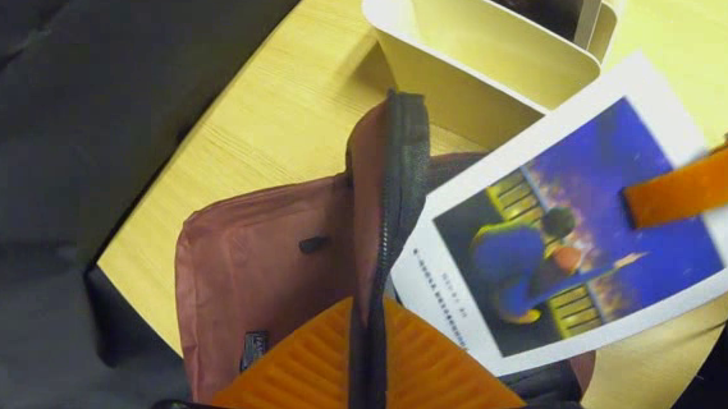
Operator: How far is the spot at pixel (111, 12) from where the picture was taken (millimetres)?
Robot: 319 millimetres
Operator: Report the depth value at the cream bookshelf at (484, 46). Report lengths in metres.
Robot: 0.429 metres
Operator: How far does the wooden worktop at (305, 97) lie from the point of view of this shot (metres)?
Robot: 0.557 metres
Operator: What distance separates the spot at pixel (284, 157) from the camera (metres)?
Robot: 0.537 metres
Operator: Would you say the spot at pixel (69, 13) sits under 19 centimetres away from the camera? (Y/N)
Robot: N
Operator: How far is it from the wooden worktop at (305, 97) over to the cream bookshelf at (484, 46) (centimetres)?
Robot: 26.3 centimetres
